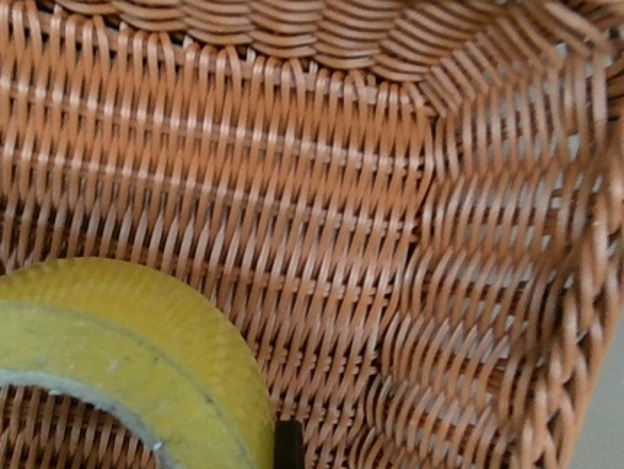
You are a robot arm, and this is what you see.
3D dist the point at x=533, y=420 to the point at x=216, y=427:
80 mm
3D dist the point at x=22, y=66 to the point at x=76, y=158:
34 mm
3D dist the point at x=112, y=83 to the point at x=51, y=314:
104 mm
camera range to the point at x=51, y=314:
99 mm
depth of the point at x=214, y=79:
185 mm
